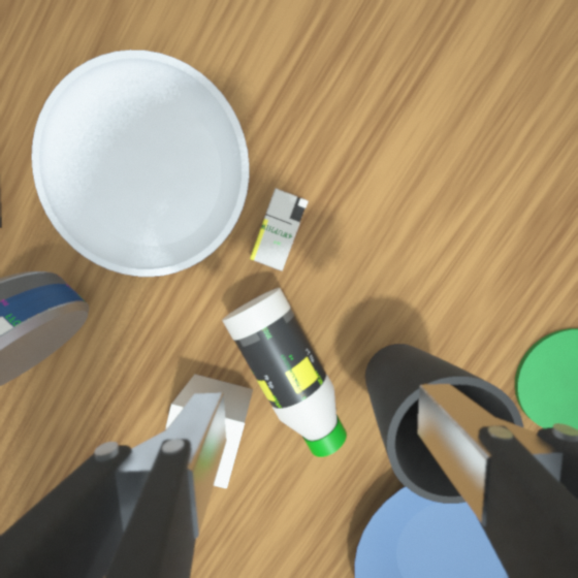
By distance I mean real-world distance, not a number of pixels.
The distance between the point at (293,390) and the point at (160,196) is 166 mm.
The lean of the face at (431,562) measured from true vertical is 90 degrees.
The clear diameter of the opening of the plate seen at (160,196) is 138 mm.
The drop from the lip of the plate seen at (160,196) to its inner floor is 12 mm.
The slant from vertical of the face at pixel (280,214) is 90 degrees.
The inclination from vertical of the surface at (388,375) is 6 degrees.
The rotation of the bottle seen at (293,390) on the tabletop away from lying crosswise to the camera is 62 degrees.
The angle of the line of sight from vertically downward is 7 degrees.
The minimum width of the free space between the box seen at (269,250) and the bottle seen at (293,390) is 13 mm.
